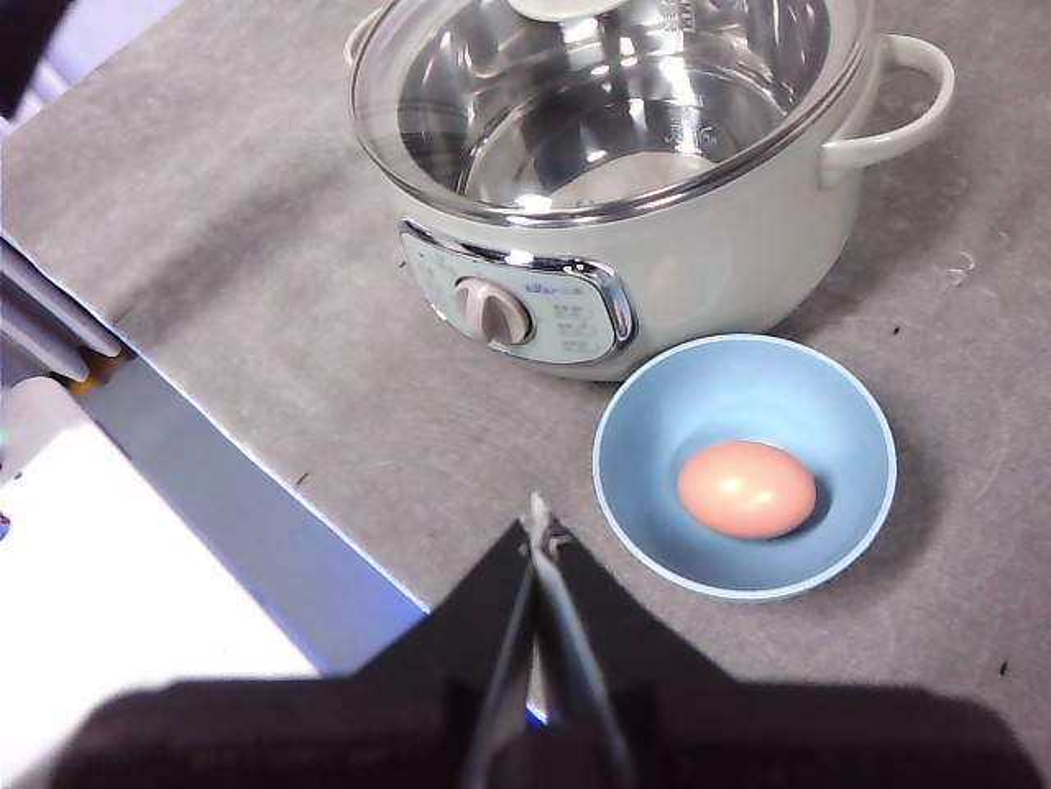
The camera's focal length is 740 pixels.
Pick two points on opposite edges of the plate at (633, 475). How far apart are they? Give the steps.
Physical size ≈ 11.9 cm
Edge pixels: (593, 467), (895, 467)
Size in pixels = 895 - 593 = 302 px
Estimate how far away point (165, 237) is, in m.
0.563
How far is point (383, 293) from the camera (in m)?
0.481
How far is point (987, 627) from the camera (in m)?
0.303
